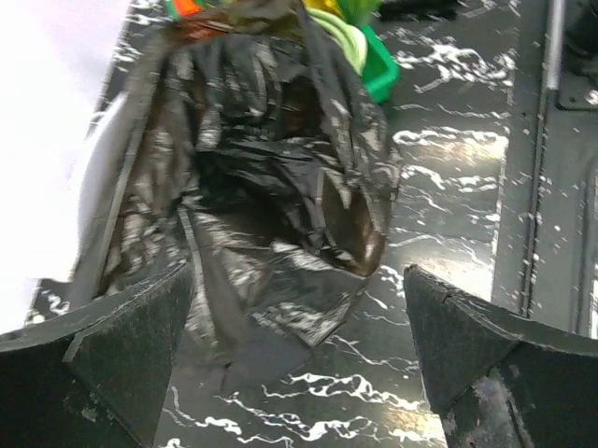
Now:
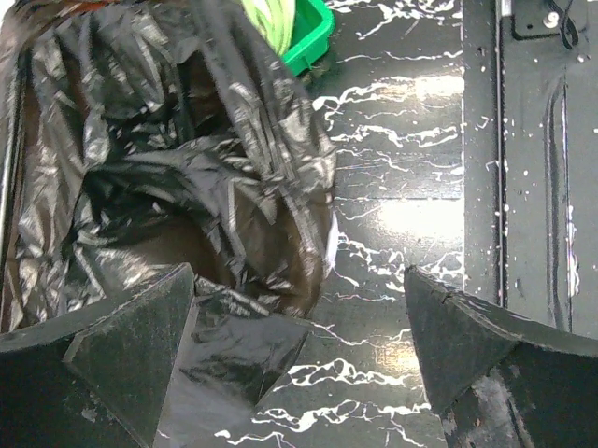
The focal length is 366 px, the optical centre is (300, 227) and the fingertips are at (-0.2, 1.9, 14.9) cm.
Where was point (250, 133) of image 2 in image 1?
[341, 135]
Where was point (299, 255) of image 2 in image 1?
[362, 238]
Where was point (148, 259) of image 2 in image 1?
[233, 227]
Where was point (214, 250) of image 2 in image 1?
[291, 226]
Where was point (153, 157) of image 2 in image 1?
[258, 145]
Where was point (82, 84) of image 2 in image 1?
[206, 87]
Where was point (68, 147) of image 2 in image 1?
[183, 133]
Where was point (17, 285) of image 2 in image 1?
[119, 235]
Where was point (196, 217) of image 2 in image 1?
[278, 201]
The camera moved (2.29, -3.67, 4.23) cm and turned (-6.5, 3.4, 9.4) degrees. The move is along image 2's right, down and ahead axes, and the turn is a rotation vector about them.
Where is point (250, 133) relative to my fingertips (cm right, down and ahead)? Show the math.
Match in image 1: (341, 135)
Lens distortion: small
With the camera's turn undone = (341, 135) rotated by (6.5, -3.4, -9.4) degrees = (301, 86)
Parallax in x = 301 − 250 = 51 px
Pixels from centre = 301 − 300 = 1 px
Depth = (focal length × move right − pixels from centre × move ahead) ÷ parallax = (366 × 2.29 − 1 × 4.23) ÷ 51 = (838.14 − 4.23) ÷ 51 = 833.91 ÷ 51 = 16.4 cm
Right of the camera = (x − centre x) × depth ÷ focal length = (250 − 300) × 16.4 ÷ 366 = -2.2 cm
Down from the camera = (y − centre y) × depth ÷ focal length = (133 − 227) × 16.4 ÷ 366 = -4.2 cm
From the fingertips = (right, down, depth) − fingertips = (-2.2, -4.2, 16.4) − (-0.2, 1.9, 14.9) = (-2.0, -6.1, 1.5) cm
If I closed now, would that point be between the fingertips? no
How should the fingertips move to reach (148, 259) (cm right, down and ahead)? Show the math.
Match in image 1: (233, 227)
Lens distortion: small
With the camera's turn undone = (233, 227) rotated by (6.5, -3.4, -9.4) degrees = (207, 198)
Parallax in y = 198 − 259 = -61 px
Pixels from centre = 198 − 227 = -29 px
Depth = (focal length × move down − pixels from centre × move ahead) ÷ parallax = (366 × (-3.67) − (-29) × 4.23) ÷ (-61) = (-1343.22 − (-122.67)) ÷ (-61) = -1220.55 ÷ (-61) = 20.0 cm
Right of the camera = (x − centre x) × depth ÷ focal length = (148 − 300) × 20.0 ÷ 366 = -8.3 cm
Down from the camera = (y − centre y) × depth ÷ focal length = (259 − 227) × 20.0 ÷ 366 = 1.7 cm
From the fingertips = (right, down, depth) − fingertips = (-8.3, 1.7, 20.0) − (-0.2, 1.9, 14.9) = (-8.1, -0.2, 5.1) cm
If I closed now, would that point be between the fingertips? no
